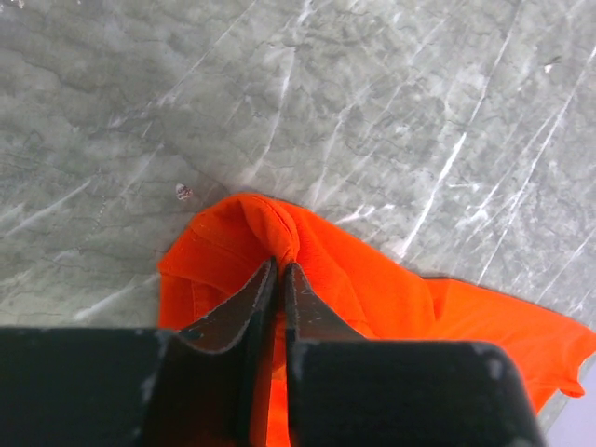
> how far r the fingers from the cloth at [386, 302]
I estimate 96mm.
